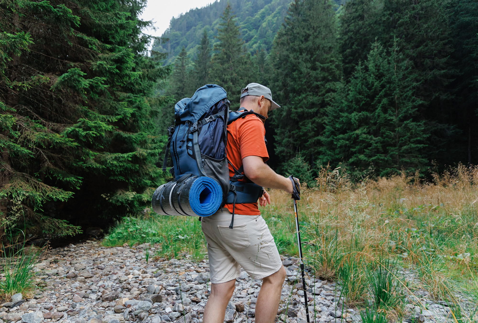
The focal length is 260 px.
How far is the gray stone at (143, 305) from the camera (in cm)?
271.3
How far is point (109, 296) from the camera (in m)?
3.012
